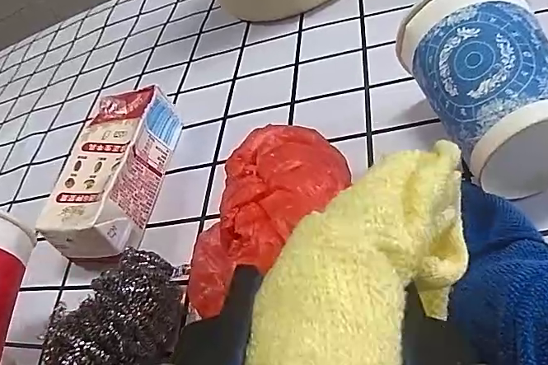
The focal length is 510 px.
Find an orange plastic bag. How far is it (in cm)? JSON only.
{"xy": [272, 193], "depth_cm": 19.3}
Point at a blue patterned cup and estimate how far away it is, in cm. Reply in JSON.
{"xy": [494, 94], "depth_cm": 18.3}
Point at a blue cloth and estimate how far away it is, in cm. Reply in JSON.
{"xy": [544, 316], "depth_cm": 13.2}
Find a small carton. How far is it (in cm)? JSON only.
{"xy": [115, 176], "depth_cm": 25.7}
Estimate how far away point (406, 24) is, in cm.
22.9
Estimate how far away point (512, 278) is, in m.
0.146
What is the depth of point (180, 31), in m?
0.423
